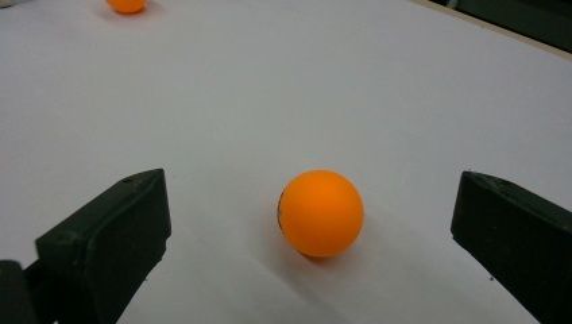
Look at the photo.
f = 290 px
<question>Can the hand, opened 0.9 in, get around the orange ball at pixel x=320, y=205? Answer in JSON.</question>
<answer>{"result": false}</answer>
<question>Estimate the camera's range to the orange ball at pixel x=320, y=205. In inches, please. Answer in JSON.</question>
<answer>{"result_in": 4.9}</answer>
